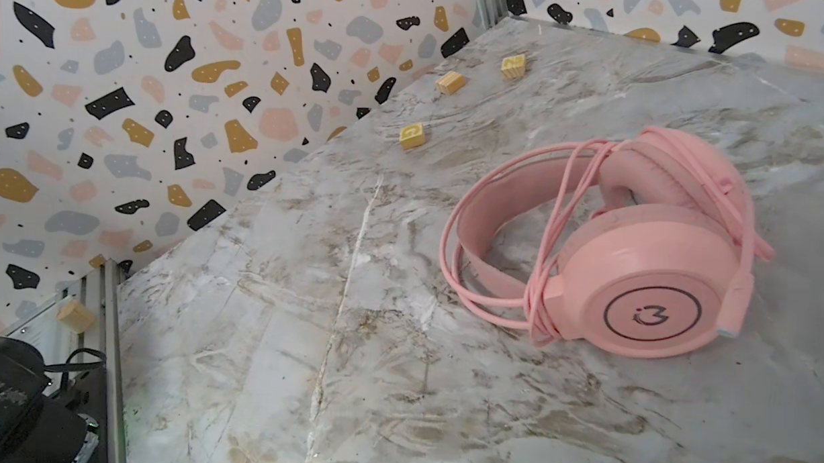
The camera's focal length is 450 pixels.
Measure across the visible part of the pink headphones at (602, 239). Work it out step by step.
Physical span ≈ 15.8 cm
Endpoints: (585, 142), (624, 354)
Span in the image = √((624 - 585)² + (354 - 142)²) = 216 px
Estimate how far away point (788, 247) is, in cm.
32.4
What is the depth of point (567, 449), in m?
0.288
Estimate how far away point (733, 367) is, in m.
0.285
